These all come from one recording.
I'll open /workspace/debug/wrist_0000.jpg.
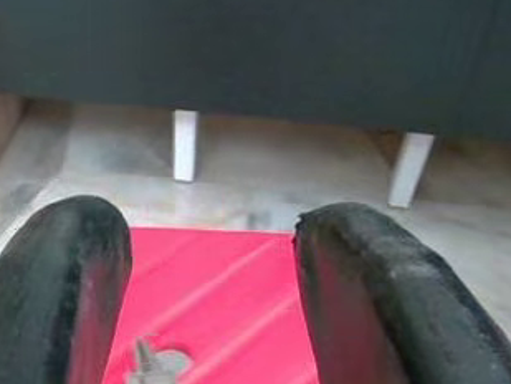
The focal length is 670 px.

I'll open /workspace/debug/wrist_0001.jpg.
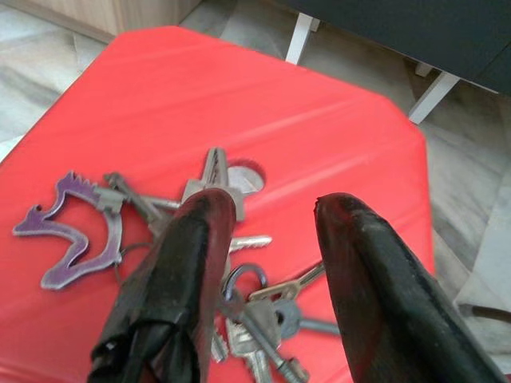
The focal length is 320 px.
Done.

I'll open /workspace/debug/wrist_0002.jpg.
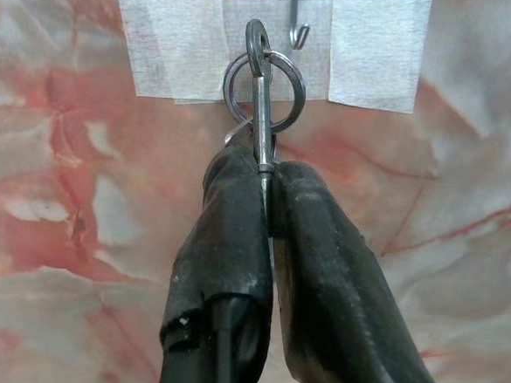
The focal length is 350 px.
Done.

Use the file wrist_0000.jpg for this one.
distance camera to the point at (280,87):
1.026 m
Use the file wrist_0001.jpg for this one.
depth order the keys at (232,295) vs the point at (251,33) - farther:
The point at (251,33)
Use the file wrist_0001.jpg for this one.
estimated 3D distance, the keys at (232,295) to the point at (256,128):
0.113 m
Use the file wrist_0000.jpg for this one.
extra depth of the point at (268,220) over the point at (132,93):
0.162 m
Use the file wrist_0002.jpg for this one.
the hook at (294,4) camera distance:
0.112 m
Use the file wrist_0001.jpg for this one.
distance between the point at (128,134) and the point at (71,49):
0.820 m
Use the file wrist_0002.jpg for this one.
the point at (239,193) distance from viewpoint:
0.075 m
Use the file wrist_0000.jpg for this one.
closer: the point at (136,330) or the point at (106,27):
The point at (136,330)
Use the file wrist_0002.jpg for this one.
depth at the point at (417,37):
0.119 m
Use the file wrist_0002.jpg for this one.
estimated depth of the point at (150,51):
0.117 m
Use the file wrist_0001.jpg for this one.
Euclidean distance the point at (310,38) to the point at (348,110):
0.905 m
